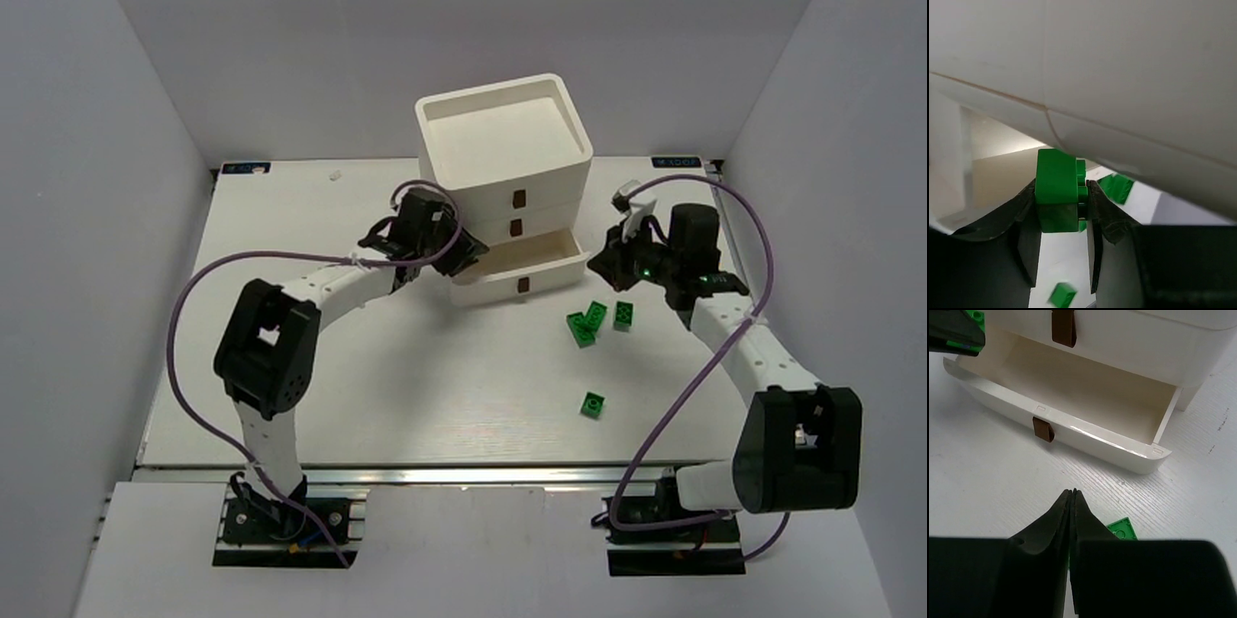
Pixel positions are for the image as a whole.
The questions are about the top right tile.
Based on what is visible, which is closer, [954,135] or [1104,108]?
[1104,108]

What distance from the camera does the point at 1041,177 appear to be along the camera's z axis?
121 millimetres

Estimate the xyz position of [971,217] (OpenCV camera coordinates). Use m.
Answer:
(-0.063, 0.036, 0.139)

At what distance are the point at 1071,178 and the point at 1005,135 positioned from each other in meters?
0.13

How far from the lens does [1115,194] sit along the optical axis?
0.41m

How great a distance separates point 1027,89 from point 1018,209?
0.145 feet

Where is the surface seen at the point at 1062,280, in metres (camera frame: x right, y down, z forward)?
(-0.032, 0.202, 0.399)

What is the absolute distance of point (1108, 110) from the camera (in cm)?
6.6

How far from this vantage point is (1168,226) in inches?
1.34

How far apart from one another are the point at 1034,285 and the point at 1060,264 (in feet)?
0.96

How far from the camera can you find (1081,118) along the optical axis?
0.07 meters

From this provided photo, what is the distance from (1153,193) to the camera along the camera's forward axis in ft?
1.96

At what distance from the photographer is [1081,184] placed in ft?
0.42

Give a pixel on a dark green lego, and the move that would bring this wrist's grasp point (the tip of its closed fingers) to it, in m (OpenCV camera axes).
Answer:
(1056, 187), offset (-0.002, -0.002, -0.030)

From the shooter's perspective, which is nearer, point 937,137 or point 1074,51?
point 1074,51

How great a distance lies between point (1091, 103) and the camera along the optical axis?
68 millimetres

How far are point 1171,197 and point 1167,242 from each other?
0.69m

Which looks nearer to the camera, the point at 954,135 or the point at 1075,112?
the point at 1075,112
